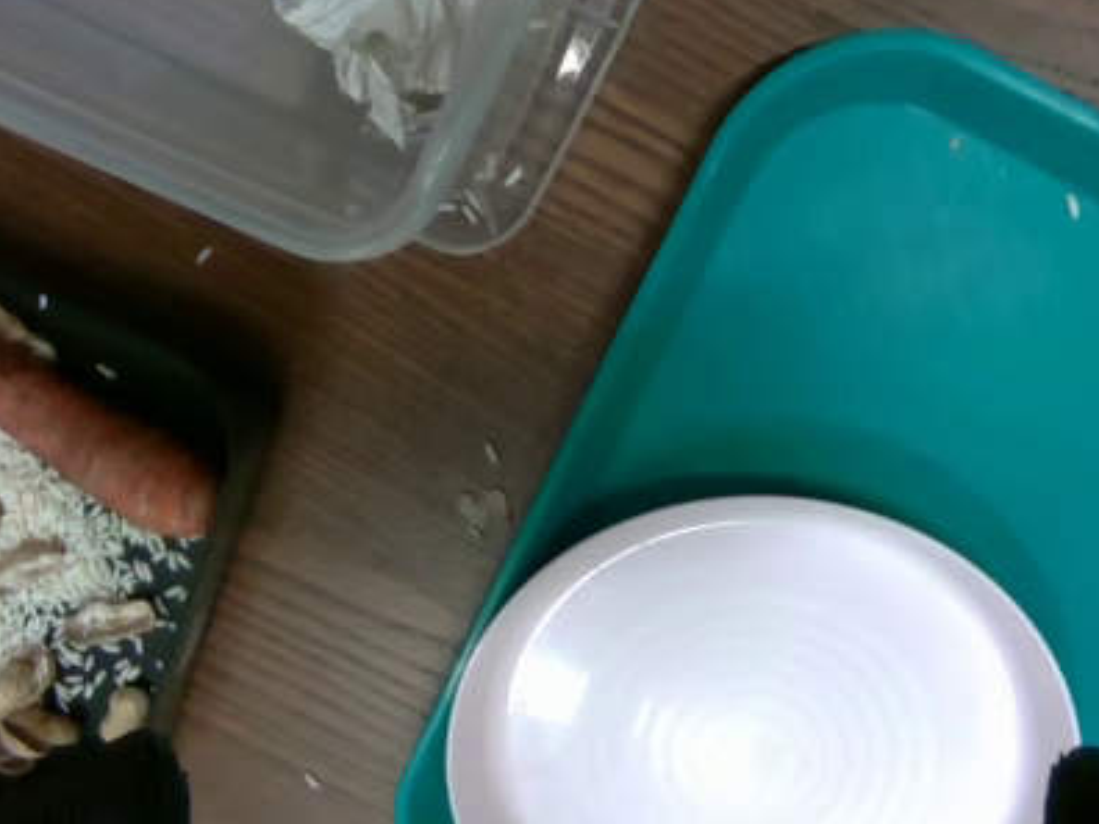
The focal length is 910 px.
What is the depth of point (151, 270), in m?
0.26
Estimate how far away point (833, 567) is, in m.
0.27
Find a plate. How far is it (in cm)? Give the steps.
Pixel: (767, 725)
Edge pixels: (450, 726), (1075, 726)
Size in pixels = 1075 − 450 = 625 px
Physical size ≈ 18.6 cm
Distance = focal length × physical size ÷ size in pixels = 910 × 18.6 ÷ 625 = 27.1 cm
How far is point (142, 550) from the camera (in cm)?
28.2
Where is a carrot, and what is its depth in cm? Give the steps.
Pixel: (112, 456)
Edge pixels: (5, 432), (48, 367)
Size in pixels = √((48 − 5)² + (432 − 367)²) = 78 px
Physical size ≈ 2.1 cm
Distance = focal length × physical size ÷ size in pixels = 910 × 2.1 ÷ 78 = 24.5 cm
